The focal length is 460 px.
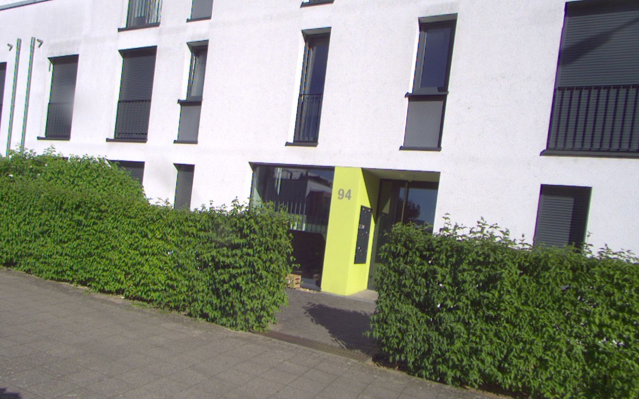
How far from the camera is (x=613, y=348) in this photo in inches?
165

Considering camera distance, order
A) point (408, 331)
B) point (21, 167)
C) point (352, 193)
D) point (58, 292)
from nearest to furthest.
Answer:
point (408, 331) < point (58, 292) < point (352, 193) < point (21, 167)

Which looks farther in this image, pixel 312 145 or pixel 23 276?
pixel 312 145

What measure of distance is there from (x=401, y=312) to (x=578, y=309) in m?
1.59

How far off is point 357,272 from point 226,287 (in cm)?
431

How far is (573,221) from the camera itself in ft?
25.5

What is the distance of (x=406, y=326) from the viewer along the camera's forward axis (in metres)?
4.91

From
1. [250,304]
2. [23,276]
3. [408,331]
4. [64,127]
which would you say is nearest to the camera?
[408,331]

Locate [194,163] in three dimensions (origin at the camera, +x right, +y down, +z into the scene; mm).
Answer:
(-2972, -818, 10704)

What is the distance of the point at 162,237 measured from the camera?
6.31 meters

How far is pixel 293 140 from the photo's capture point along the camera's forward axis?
992 cm

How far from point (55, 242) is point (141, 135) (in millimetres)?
5107

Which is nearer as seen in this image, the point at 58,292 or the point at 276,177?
the point at 58,292

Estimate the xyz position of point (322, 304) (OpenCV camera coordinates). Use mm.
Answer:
(41, 1757, 7815)

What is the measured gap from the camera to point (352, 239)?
29.5 ft

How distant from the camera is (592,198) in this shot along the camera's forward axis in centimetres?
755

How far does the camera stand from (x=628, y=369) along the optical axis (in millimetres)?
4132

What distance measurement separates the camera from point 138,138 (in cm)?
1176

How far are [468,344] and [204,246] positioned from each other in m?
3.37

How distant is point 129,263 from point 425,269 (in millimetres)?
4197

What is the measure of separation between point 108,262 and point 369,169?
196 inches

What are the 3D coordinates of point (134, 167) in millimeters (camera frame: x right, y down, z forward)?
(-4884, -822, 11761)

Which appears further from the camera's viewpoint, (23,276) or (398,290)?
(23,276)
